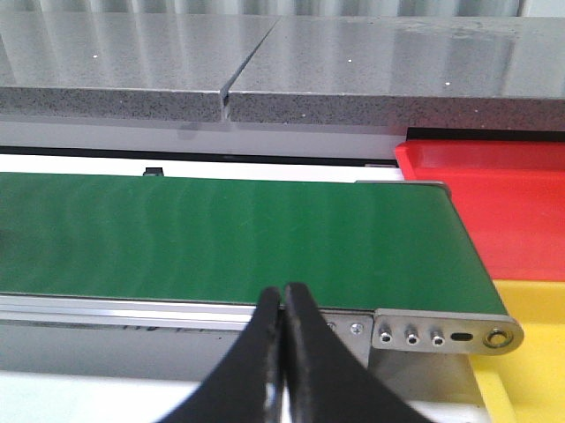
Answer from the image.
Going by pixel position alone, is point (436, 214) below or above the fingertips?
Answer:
In the image, point (436, 214) is above the fingertips.
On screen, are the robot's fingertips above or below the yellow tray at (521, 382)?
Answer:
In the picture, the robot's fingertips are above the yellow tray at (521, 382).
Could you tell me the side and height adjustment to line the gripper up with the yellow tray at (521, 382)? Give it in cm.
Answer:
You'd go 15.1cm to the right and 13.8cm down.
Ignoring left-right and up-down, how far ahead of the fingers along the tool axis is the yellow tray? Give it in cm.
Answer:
About 12.6cm along the axis.
